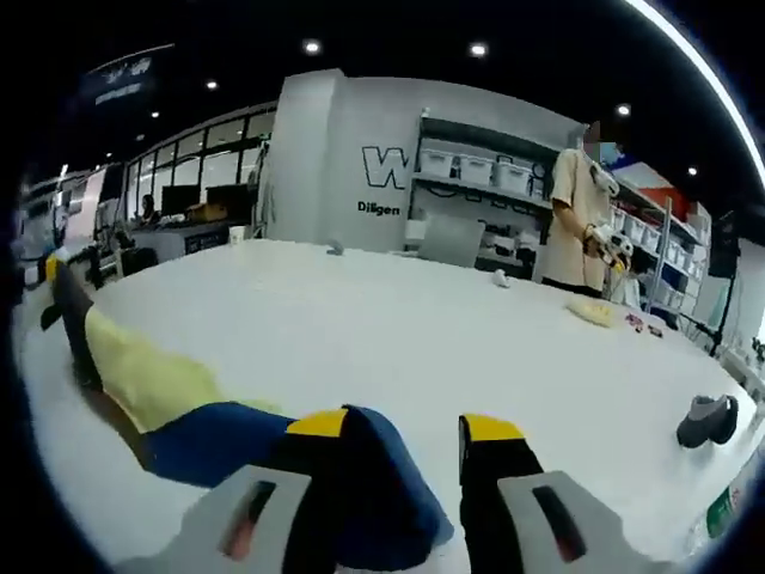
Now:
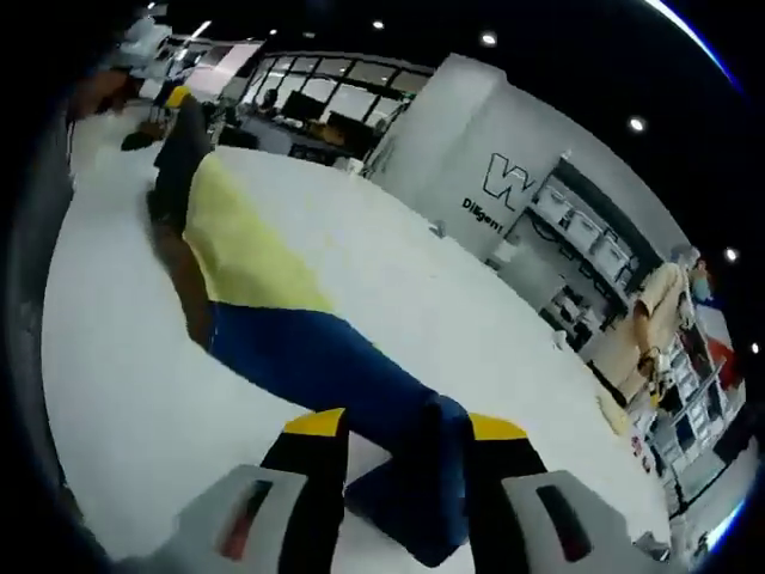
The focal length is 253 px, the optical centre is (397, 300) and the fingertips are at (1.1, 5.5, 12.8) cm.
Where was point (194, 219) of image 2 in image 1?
[103, 373]
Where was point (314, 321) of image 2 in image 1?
[213, 411]
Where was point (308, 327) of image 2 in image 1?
[212, 418]
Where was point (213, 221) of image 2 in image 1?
[114, 368]
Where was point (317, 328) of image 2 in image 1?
[219, 416]
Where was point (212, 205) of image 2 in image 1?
[107, 354]
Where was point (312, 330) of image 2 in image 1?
[216, 420]
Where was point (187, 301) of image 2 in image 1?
[131, 444]
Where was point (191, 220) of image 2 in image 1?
[102, 375]
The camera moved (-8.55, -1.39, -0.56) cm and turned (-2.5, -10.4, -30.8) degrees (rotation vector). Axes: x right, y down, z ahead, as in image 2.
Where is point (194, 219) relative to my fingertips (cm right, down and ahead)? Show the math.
Same point in image 1: (103, 373)
Lens distortion: too large to triangulate
Depth by eye ≈ 16.5 cm
Right of the camera ≈ -18.4 cm
Down from the camera ≈ -7.4 cm
Offset = (right, down, depth) - fingertips = (-18.4, -7.4, 16.5) - (1.1, 5.5, 12.8) = (-19.5, -12.9, 3.7) cm
Would the fingertips close on that exact spot? no
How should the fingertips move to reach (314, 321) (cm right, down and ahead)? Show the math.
Same point in image 1: (213, 411)
Lens distortion: too large to triangulate
Depth by eye ≈ 17.5 cm
Right of the camera ≈ -5.9 cm
Down from the camera ≈ 1.5 cm
Offset = (right, down, depth) - fingertips = (-5.9, 1.5, 17.5) - (1.1, 5.5, 12.8) = (-7.0, -4.0, 4.7) cm
Would the fingertips close on that exact spot? no
